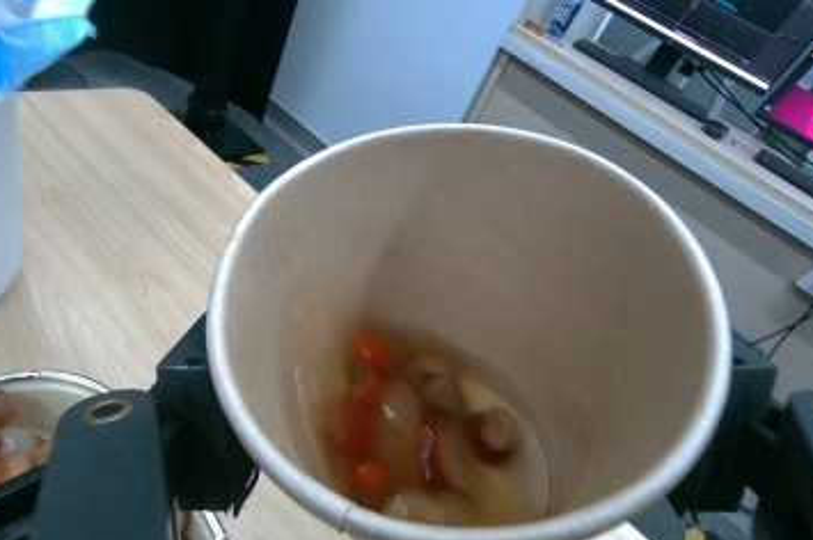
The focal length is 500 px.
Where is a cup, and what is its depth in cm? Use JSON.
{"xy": [463, 319], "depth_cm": 13.6}
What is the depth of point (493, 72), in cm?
139.3
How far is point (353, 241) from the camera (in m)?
0.110
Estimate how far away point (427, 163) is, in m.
0.104
